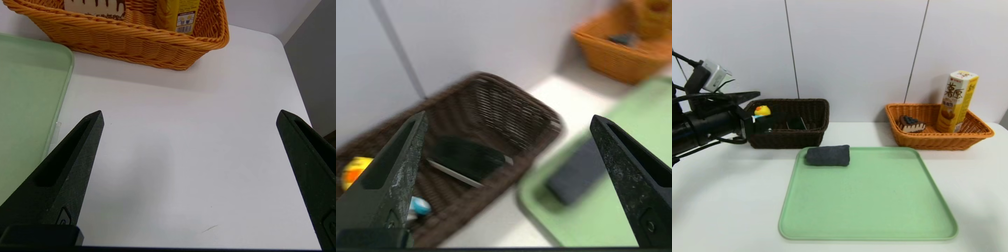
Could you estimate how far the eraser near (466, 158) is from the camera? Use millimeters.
332
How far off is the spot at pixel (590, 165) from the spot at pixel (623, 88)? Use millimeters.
244
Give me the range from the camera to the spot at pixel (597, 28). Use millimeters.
518
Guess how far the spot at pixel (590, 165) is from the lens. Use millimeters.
294
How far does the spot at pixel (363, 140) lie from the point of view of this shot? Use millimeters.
308
